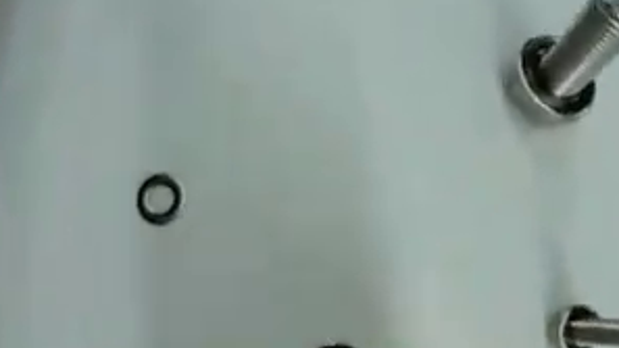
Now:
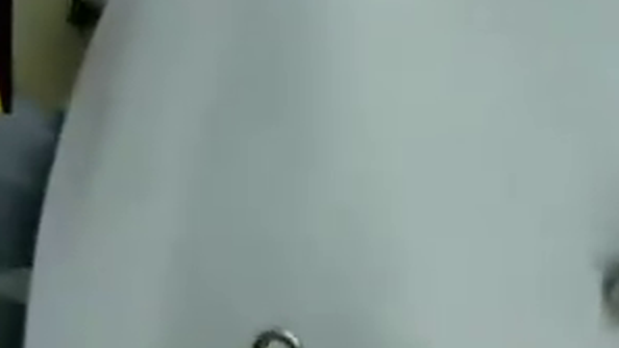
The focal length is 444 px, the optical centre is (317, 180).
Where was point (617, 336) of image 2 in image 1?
[533, 143]
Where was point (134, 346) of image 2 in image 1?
[36, 228]
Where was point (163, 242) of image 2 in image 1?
[55, 125]
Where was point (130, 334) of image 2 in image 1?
[32, 217]
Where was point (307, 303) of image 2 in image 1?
[184, 145]
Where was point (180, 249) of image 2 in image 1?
[69, 126]
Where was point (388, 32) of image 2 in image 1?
out of view
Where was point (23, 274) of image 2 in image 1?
out of view
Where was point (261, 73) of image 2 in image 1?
out of view
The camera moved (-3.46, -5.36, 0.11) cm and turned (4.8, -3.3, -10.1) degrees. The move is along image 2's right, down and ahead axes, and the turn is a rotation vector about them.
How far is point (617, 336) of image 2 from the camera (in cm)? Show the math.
Same point in image 1: (533, 143)
Lens distortion: too large to triangulate
Depth ~ 15.1 cm
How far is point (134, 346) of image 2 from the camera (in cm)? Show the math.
Same point in image 1: (36, 228)
Lens distortion: too large to triangulate
Depth ~ 15.7 cm
